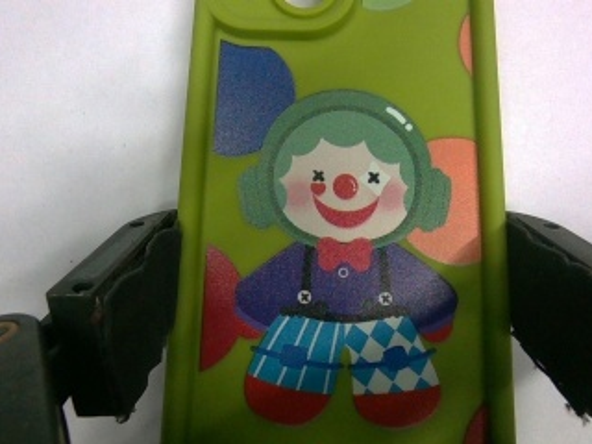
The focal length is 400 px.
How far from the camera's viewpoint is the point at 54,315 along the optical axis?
0.200 ft

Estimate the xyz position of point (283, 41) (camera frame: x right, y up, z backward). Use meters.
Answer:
(-0.003, 0.040, -0.090)

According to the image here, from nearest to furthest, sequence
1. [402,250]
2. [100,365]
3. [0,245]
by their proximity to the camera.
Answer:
1. [100,365]
2. [402,250]
3. [0,245]

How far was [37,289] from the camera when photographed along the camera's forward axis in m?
0.103

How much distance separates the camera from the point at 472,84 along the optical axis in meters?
0.088

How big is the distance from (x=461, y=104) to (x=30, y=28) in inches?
4.68

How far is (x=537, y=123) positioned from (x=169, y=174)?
0.100m

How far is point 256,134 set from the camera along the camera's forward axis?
0.087 metres

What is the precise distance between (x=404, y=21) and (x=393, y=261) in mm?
54

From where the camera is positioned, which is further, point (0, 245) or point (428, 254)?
point (0, 245)

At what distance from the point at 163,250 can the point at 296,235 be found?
0.026m

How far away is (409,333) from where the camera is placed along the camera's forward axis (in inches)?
3.12

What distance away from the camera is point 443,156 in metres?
0.085

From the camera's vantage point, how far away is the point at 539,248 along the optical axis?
0.240 ft

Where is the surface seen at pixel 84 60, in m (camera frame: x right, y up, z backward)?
(-0.059, 0.045, -0.113)

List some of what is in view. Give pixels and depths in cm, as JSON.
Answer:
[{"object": "green phone case", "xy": [343, 230], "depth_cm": 8.3}]

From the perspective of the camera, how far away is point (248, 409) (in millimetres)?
78

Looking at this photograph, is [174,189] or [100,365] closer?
[100,365]
